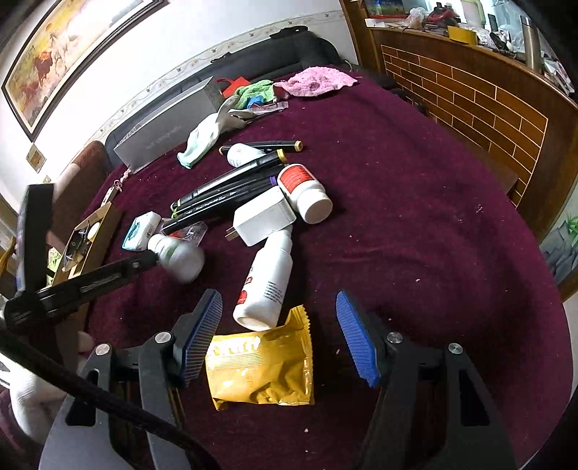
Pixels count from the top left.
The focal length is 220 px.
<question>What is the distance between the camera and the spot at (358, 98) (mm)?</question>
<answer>307</answer>
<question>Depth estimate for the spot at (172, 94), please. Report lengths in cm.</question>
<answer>115</answer>
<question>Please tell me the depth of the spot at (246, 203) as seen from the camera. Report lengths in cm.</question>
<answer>22</answer>
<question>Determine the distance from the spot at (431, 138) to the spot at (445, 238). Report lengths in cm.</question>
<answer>14</answer>
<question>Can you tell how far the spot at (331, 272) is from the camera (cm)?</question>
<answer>17</answer>
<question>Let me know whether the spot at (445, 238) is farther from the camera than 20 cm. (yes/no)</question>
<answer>No</answer>
